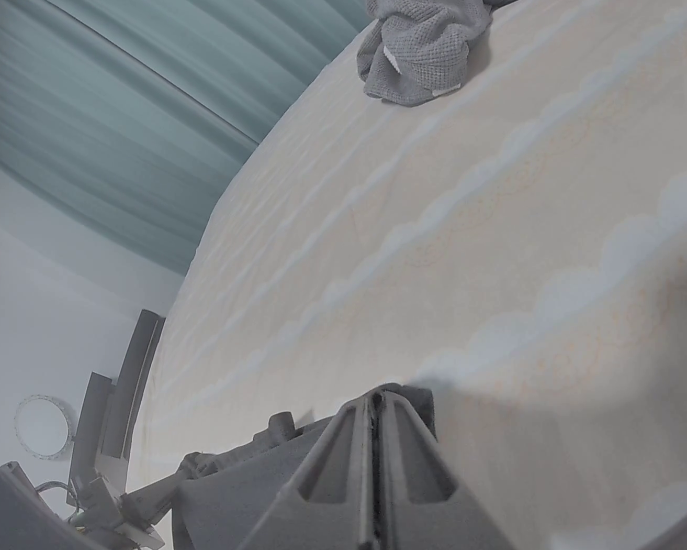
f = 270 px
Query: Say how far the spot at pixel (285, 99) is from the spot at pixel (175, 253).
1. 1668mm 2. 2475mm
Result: 1
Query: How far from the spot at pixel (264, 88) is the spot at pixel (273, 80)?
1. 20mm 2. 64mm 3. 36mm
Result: 2
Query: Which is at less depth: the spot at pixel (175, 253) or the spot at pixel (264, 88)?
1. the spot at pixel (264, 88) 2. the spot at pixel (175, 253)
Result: 1
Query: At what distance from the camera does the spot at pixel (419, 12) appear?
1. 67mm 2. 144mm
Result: 2
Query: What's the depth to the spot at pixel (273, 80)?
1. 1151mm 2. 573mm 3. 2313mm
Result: 1
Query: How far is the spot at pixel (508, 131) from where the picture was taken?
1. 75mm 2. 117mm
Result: 2
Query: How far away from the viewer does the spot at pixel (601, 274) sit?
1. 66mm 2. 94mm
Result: 1
